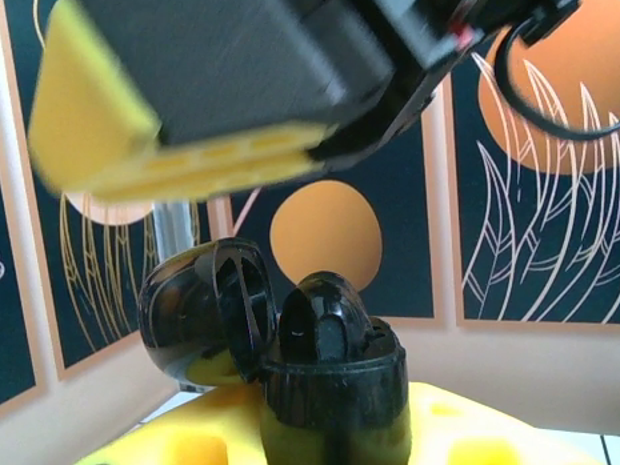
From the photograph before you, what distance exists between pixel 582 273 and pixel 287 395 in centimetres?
68.7

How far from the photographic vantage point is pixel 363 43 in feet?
0.333

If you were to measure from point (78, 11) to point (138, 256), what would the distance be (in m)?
0.754

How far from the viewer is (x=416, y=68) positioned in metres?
0.105

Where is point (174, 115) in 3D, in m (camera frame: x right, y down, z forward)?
(-0.024, -0.021, 0.095)

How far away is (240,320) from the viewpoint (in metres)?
0.080

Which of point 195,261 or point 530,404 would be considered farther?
point 530,404

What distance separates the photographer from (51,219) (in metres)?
0.669

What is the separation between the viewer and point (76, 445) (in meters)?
0.696

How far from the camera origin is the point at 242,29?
0.313ft

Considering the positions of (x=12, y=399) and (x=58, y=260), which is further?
(x=58, y=260)

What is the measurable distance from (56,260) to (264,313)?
26.27 inches

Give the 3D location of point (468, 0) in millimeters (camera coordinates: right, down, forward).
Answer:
(30, -44, 97)

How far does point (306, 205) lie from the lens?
786mm

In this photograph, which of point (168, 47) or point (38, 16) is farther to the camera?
point (38, 16)

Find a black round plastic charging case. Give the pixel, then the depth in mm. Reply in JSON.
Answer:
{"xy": [334, 361], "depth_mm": 68}

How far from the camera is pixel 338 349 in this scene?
0.071 metres

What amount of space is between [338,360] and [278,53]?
0.185ft
